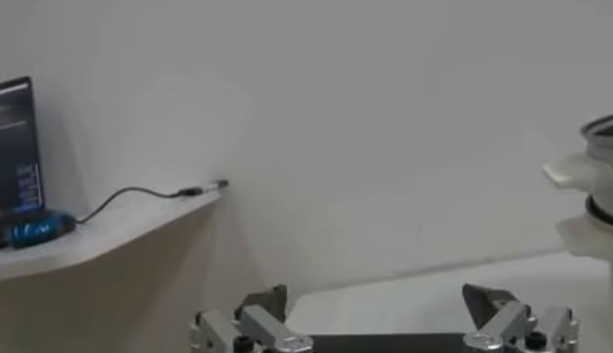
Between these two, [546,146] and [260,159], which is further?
[260,159]

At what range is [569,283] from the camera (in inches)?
21.59

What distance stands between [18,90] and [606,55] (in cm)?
95.0

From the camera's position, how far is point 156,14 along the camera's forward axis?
0.75 metres

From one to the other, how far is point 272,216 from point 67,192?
381 mm

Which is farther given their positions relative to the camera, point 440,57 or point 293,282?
point 293,282

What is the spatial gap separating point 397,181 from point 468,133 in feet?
0.44

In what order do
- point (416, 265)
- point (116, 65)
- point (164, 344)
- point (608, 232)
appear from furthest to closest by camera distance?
1. point (164, 344)
2. point (116, 65)
3. point (416, 265)
4. point (608, 232)

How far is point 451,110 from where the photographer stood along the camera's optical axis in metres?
0.67

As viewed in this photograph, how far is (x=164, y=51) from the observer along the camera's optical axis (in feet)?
2.48

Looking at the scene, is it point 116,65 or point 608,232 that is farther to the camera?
point 116,65

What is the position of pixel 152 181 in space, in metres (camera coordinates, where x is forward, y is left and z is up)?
(0.796, 0.265, -0.010)

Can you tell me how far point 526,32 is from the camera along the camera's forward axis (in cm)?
63.0

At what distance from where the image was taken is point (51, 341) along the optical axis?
0.89m

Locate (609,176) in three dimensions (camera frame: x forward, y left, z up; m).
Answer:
(0.315, -0.234, 0.000)

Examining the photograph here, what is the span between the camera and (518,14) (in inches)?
24.75

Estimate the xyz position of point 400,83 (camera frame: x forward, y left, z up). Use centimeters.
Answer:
(68.0, -14.8, 14.4)

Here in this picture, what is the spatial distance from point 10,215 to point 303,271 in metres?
0.50

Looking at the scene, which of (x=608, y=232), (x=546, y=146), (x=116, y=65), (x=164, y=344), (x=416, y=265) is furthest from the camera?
(x=164, y=344)

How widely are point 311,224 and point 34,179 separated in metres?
0.47

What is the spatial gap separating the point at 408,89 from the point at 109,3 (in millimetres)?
510

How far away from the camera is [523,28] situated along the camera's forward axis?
629 millimetres

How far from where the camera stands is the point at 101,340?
0.87 meters
